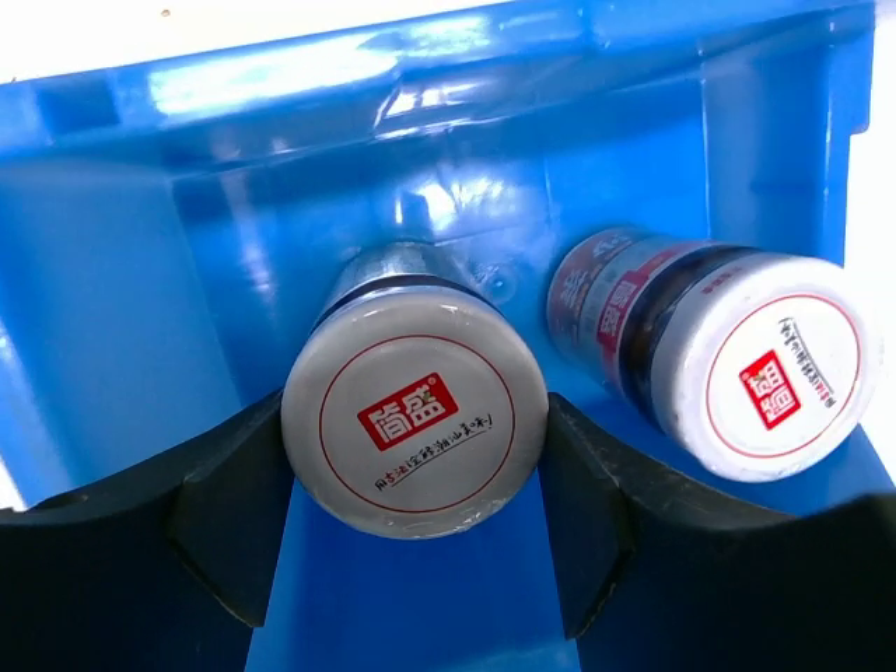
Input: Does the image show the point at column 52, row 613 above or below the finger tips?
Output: below
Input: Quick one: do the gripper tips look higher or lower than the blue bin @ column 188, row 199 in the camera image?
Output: lower
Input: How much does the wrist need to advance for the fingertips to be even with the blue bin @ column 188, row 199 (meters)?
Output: 0.077
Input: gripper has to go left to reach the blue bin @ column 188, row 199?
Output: yes
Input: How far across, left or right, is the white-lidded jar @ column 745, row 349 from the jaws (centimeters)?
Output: right: 8.1
